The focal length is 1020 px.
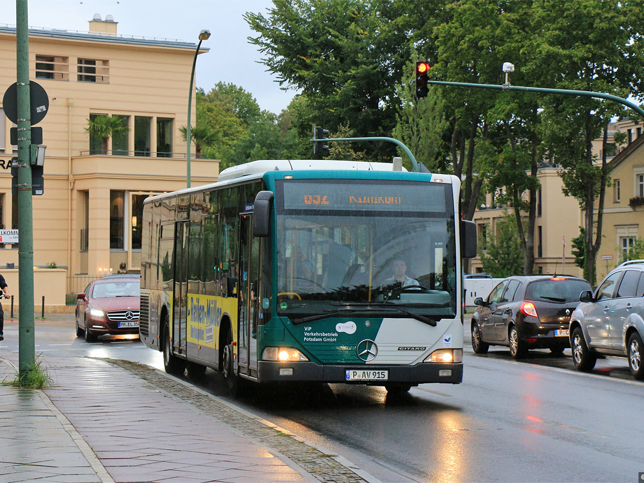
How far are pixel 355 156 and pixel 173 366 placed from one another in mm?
37229

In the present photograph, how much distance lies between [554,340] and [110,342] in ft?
38.2

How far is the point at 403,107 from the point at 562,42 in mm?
8229

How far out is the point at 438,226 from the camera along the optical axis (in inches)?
498

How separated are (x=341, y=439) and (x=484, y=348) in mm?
13417

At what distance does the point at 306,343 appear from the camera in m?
12.2

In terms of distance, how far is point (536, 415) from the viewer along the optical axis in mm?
11966

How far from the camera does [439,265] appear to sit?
12.5 m

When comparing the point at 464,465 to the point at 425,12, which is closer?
the point at 464,465

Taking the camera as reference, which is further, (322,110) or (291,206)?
(322,110)

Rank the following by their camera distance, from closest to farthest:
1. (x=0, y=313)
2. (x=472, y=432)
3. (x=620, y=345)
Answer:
(x=472, y=432)
(x=620, y=345)
(x=0, y=313)

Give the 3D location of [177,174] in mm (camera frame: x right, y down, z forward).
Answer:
(-6771, -3131, 47943)

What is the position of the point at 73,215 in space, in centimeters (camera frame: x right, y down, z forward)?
(-1152, -119, 4751)

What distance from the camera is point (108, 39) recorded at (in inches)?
1882

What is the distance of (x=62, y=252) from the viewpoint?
4789cm

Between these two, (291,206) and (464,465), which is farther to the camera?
(291,206)

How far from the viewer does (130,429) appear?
9.95 metres

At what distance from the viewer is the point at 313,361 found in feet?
40.1

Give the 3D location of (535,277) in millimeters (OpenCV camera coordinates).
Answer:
(4465, 750, 21237)

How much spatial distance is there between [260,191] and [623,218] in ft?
202

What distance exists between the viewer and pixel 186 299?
16407 millimetres

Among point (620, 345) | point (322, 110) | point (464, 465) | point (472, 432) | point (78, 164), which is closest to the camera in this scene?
point (464, 465)

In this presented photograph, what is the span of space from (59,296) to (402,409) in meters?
31.1
